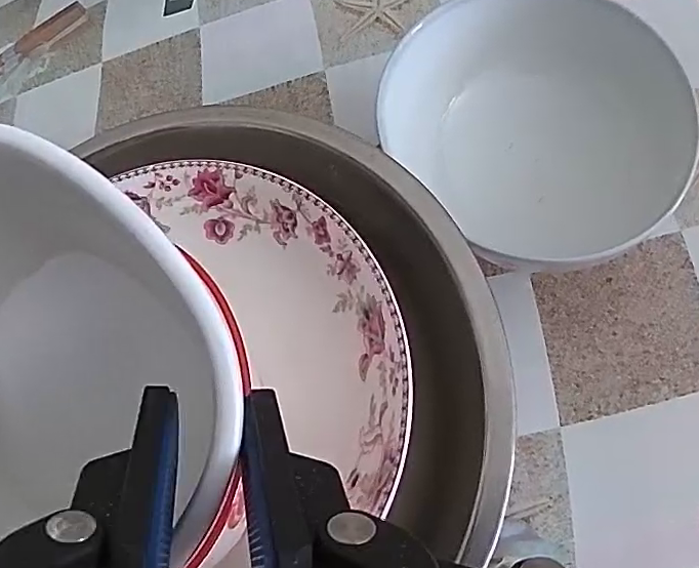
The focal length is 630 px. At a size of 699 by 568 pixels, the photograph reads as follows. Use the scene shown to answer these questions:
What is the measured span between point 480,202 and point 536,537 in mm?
122

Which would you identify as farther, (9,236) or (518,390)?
(518,390)

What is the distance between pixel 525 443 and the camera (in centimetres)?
21.3

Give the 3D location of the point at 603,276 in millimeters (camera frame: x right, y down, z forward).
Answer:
(98, -2, 229)

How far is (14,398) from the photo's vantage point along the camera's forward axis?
14.9 cm

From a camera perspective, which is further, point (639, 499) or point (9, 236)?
point (639, 499)

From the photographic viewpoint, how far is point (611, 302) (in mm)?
224

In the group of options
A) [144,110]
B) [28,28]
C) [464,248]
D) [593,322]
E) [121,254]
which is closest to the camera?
[121,254]

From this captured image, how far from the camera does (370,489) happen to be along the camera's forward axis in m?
0.17

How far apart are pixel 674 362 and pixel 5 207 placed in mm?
221

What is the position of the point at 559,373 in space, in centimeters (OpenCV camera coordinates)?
(7.7, 3.3, 21.9)

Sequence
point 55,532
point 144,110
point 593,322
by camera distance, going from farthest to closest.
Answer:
1. point 144,110
2. point 593,322
3. point 55,532

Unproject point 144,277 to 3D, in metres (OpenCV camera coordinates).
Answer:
(-0.043, -0.001, 0.128)

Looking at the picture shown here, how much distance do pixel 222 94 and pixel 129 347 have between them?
0.20 metres

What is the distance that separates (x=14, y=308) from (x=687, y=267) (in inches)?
9.14

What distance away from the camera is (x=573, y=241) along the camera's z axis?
0.736 ft

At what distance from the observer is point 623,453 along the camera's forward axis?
7.99 inches

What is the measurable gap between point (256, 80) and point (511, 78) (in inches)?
5.31

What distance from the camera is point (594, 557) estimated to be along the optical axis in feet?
0.63

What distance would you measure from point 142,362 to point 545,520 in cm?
14.8

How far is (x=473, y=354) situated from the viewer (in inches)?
6.65

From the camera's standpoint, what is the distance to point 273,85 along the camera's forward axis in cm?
30.2
